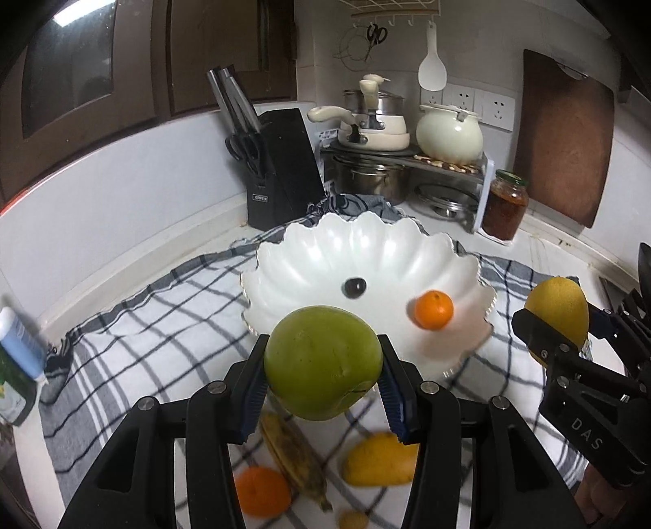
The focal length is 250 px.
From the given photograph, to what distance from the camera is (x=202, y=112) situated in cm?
38.9

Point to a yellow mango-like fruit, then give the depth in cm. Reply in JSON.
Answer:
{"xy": [380, 460], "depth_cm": 14.7}

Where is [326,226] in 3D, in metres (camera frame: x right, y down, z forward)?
(0.006, -0.074, 0.369)

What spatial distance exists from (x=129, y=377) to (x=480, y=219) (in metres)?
0.649

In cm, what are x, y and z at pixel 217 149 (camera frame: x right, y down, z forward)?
(-20.4, -24.6, 41.1)

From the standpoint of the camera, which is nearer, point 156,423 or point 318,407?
point 156,423

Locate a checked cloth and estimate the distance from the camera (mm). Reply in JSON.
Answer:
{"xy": [142, 325], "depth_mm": 290}

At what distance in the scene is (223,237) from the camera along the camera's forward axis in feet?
1.566

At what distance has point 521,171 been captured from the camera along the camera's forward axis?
0.425 m

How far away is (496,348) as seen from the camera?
250 mm

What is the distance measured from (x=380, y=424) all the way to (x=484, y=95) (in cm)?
70.6

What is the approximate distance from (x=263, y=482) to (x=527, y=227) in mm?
748

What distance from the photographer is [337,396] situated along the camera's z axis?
8.2 cm

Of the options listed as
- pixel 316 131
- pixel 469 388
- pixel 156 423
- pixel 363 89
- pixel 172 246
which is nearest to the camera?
pixel 156 423

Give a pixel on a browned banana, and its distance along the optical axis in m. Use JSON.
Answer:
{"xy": [293, 455], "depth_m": 0.158}

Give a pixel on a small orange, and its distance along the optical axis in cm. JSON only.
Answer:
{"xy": [433, 309], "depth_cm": 25.6}

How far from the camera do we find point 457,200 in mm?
508

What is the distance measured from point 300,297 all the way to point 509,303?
31.5 centimetres

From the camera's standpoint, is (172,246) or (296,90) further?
(296,90)

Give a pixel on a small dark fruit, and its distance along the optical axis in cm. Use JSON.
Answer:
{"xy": [355, 287], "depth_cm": 31.0}

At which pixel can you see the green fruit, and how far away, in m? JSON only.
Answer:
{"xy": [323, 362], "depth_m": 0.082}

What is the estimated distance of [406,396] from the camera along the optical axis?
7.0cm

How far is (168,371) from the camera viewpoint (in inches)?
9.38
